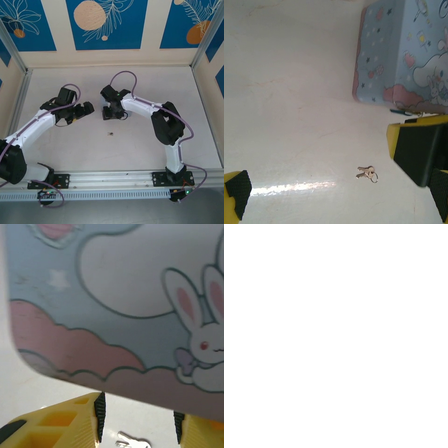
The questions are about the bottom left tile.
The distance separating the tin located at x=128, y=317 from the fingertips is 58 mm.
